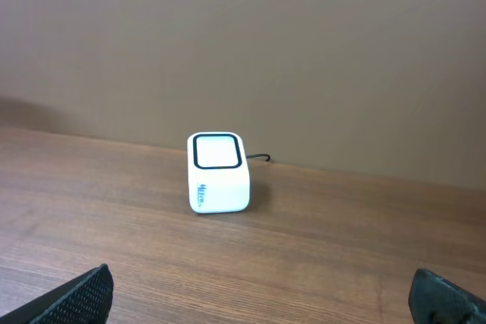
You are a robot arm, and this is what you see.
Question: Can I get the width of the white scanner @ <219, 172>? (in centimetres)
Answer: Approximately 8.7 cm

